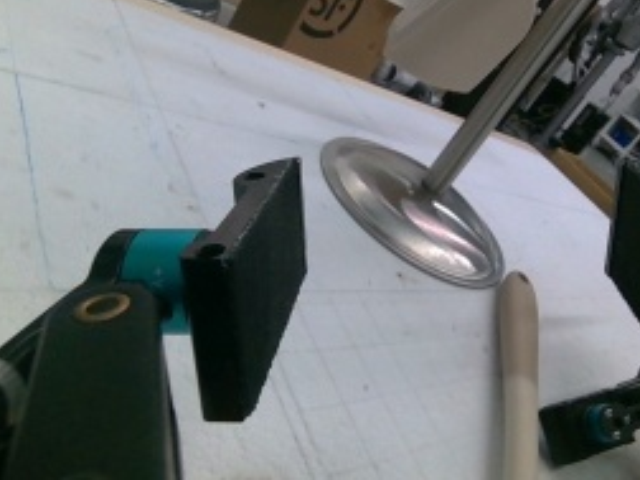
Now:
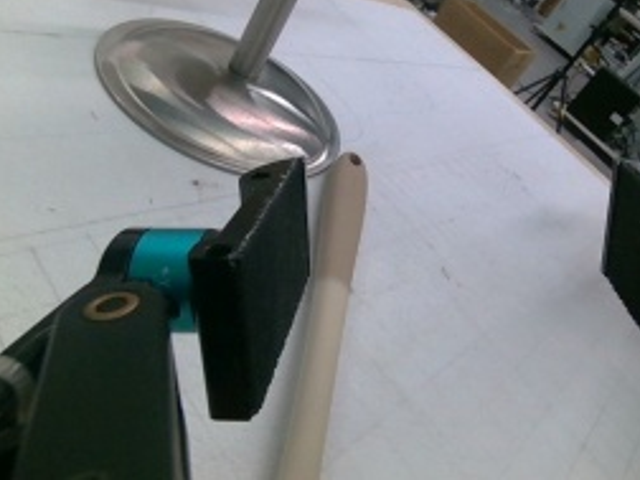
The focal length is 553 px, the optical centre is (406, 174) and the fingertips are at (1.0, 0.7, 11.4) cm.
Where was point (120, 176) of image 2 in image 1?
[347, 258]
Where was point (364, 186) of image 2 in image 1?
[535, 304]
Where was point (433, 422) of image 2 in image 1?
out of view
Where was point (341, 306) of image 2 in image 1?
[533, 404]
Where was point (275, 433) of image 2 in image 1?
out of view
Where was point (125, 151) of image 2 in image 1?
[348, 238]
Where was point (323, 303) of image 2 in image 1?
[518, 396]
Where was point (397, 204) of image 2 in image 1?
[556, 326]
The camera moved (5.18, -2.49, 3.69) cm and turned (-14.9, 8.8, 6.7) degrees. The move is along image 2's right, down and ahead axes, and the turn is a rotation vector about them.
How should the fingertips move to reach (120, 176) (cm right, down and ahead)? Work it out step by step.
Match in image 1: (347, 258)
Lens distortion: small
Without the rotation = (347, 258) rotated by (14.9, -8.8, -6.7) degrees = (261, 125)
Disparity in x = 261 - 120 = 141 px
Pixels from centre = 261 - 406 = -145 px
Depth = (focal length · move right - pixels from centre · move ahead) / disparity = (553 · 5.18 - (-145) · 3.69) / 141 = (2864.54 - (-535.05)) / 141 = 3399.59 / 141 = 24.1 cm
Right of the camera = (x - centre x) · depth / focal length = (120 - 406) · 24.1 / 553 = -12.5 cm
Down from the camera = (y - centre y) · depth / focal length = (176 - 174) · 24.1 / 553 = 0.1 cm
Offset = (right, down, depth) - fingertips = (-12.5, 0.1, 24.1) - (1.0, 0.7, 11.4) = (-13.5, -0.6, 12.7) cm
Would closing now pinch that exact spot? no
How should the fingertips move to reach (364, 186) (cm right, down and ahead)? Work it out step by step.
Match in image 1: (535, 304)
Lens distortion: small
Without the rotation = (535, 304) rotated by (14.9, -8.8, -6.7) degrees = (451, 146)
Disparity in x = 451 - 364 = 87 px
Pixels from centre = 451 - 406 = 45 px
Depth = (focal length · move right - pixels from centre · move ahead) / disparity = (553 · 5.18 - 45 · 3.69) / 87 = (2864.54 - 166.05) / 87 = 2698.49 / 87 = 31.0 cm
Right of the camera = (x - centre x) · depth / focal length = (364 - 406) · 31.0 / 553 = -2.4 cm
Down from the camera = (y - centre y) · depth / focal length = (186 - 174) · 31.0 / 553 = 0.7 cm
Offset = (right, down, depth) - fingertips = (-2.4, 0.7, 31.0) - (1.0, 0.7, 11.4) = (-3.4, 0.0, 19.6) cm
Would closing now pinch that exact spot? no
